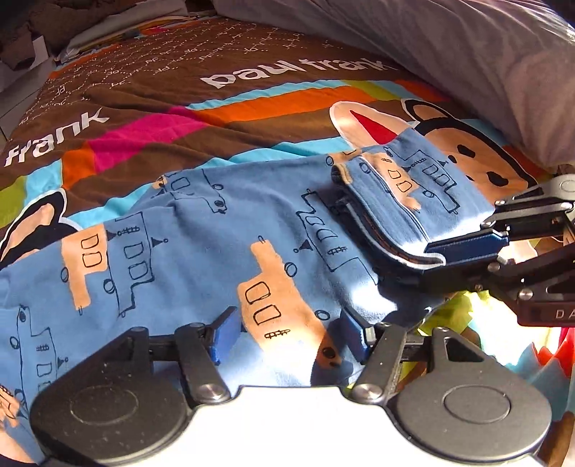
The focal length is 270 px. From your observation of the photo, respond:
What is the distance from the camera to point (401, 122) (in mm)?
328

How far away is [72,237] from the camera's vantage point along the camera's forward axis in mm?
150

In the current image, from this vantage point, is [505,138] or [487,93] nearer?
[487,93]

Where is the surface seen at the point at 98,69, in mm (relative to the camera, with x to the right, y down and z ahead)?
(-546, -510, 472)

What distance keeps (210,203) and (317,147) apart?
13.8 centimetres

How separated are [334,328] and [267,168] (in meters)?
0.152

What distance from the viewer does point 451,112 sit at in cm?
38.6

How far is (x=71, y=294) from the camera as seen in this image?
0.134 m

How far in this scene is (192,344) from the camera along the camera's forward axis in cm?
8.4

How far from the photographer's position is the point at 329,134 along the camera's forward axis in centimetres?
29.3

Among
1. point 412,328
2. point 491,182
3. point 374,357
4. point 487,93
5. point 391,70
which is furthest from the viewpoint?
point 391,70

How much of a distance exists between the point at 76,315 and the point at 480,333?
11.28 inches

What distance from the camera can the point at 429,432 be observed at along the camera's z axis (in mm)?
39

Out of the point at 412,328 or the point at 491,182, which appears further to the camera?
the point at 491,182

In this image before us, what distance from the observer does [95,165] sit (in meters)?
0.242

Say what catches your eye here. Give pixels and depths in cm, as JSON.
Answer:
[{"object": "grey duvet", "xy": [449, 54], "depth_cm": 33.0}]

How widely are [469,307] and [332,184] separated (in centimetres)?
15.9

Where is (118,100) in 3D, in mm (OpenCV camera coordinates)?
(-291, -251, 327)
